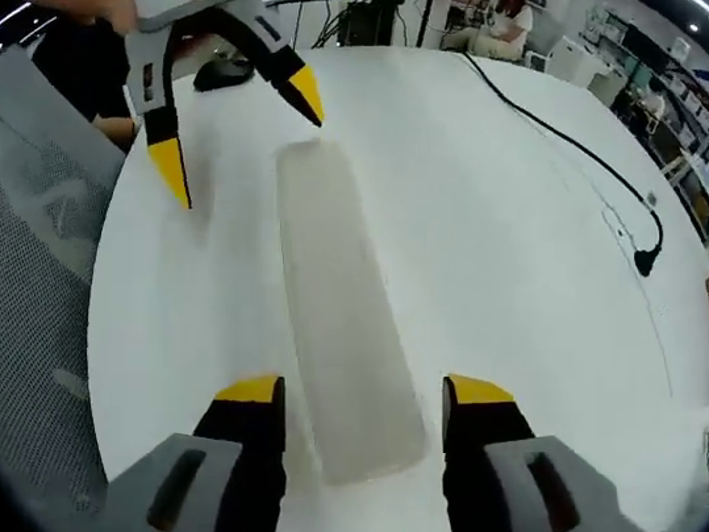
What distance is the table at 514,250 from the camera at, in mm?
About 213mm.
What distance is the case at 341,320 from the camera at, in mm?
About 180mm.
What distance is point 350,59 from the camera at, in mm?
About 371mm.
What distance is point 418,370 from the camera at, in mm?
About 166mm.
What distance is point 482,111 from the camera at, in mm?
About 319mm.
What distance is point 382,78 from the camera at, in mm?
About 339mm.
